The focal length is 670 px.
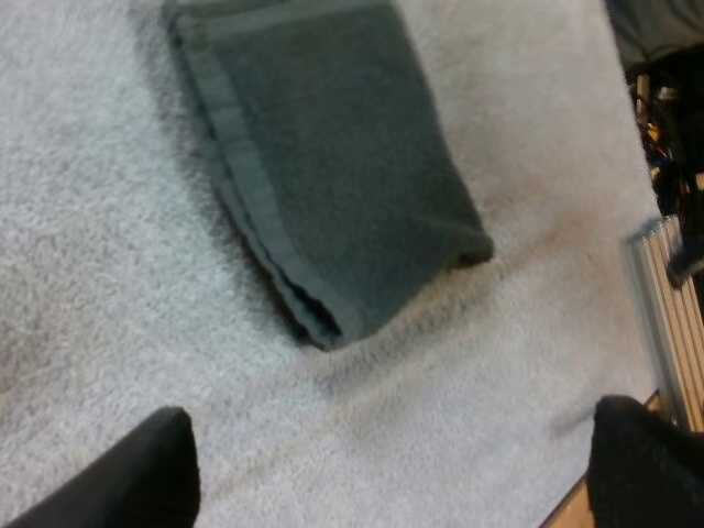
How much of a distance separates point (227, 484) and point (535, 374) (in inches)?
9.08

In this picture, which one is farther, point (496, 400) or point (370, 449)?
point (496, 400)

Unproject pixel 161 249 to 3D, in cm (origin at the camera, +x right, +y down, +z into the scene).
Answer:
(-8.0, -1.0, 26.0)

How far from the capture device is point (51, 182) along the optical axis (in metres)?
0.235

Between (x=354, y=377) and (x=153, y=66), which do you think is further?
(x=354, y=377)

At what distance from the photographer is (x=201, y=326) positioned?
10.51 inches

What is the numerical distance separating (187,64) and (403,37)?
0.138m

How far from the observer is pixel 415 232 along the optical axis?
35.1cm

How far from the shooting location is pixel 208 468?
26.1 cm

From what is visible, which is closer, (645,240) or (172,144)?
(172,144)

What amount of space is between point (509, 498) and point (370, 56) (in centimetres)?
26.2

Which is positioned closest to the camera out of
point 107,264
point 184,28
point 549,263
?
point 107,264

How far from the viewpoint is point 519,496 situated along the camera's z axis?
403 mm

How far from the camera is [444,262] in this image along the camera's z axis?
362 mm

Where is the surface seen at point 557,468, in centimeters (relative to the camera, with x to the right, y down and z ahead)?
(12.2, 12.4, 43.4)

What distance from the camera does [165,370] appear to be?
25.4 centimetres

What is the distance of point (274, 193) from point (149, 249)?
63 mm

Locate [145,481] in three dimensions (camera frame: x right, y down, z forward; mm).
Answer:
(-26, 24, 79)

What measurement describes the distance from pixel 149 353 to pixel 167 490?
0.174 meters

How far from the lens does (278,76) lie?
30.4 centimetres

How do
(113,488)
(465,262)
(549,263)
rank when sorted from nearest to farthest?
(113,488)
(465,262)
(549,263)

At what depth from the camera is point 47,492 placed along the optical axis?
0.220 meters

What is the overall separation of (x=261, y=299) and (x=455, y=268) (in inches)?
5.37
